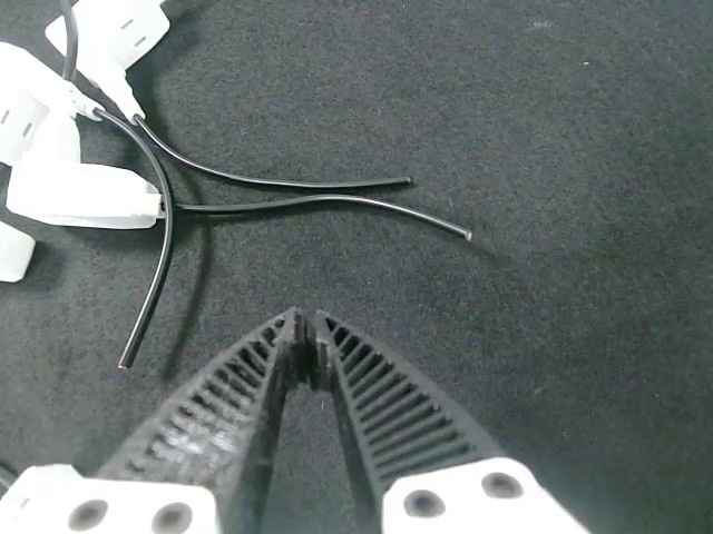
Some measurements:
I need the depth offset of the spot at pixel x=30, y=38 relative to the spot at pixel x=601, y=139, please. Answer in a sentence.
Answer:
Relative to the camera, the spot at pixel x=30, y=38 is deeper than the spot at pixel x=601, y=139 by 3.2 in.
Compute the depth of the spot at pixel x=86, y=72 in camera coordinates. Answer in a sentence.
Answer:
Judging by eye, the spot at pixel x=86, y=72 is 9.0 in from the camera.
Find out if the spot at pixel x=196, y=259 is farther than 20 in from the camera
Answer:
No
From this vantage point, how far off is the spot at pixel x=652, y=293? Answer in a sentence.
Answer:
The estimated depth of the spot at pixel x=652, y=293 from the camera is 6.8 in.
